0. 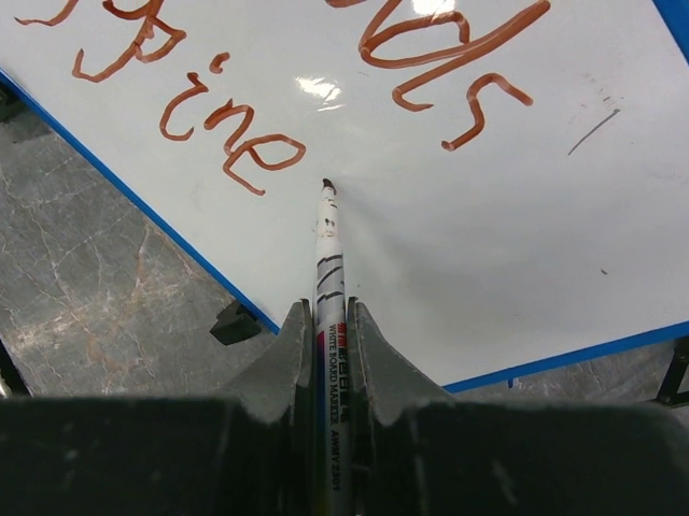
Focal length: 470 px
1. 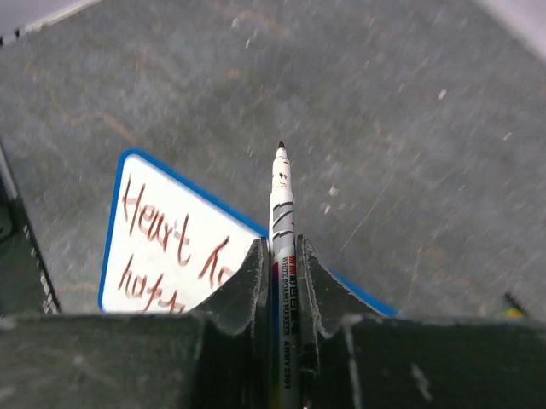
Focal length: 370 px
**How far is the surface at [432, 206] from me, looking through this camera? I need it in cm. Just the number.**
43.2

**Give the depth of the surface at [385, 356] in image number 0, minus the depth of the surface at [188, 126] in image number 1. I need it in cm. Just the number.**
-41.6

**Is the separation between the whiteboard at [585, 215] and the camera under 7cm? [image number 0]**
no

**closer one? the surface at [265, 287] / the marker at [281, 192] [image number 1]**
surface at [265, 287]

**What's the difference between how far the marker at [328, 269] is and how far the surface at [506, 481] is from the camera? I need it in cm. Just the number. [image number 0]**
11.2

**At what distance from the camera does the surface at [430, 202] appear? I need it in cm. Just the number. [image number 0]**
17.1

